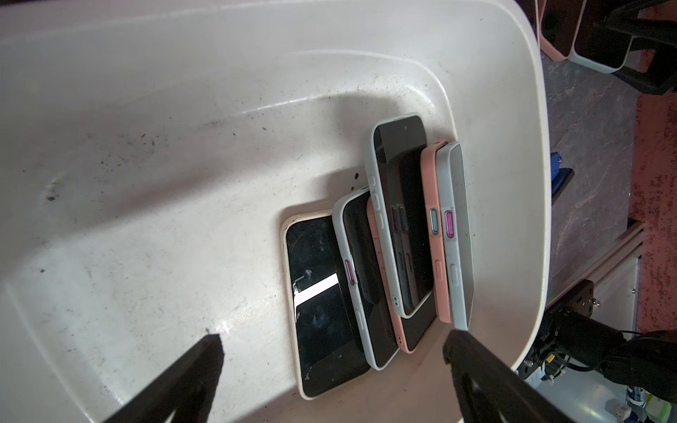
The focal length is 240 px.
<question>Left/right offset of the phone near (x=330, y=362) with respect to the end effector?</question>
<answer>Left by 0.5cm.</answer>
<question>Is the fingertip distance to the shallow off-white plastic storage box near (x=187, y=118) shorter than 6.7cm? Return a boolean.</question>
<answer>False</answer>
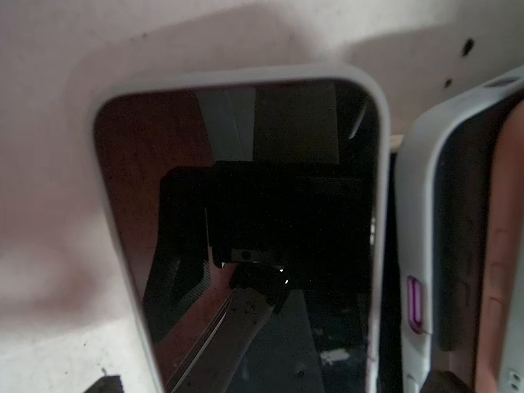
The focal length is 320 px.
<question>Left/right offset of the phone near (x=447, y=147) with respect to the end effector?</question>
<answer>Right by 4.2cm.</answer>
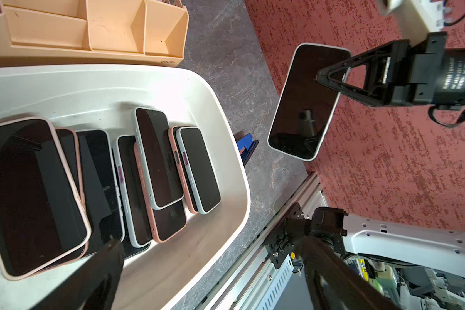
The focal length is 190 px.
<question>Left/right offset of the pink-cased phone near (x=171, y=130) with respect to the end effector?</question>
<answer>Left by 7.3cm.</answer>
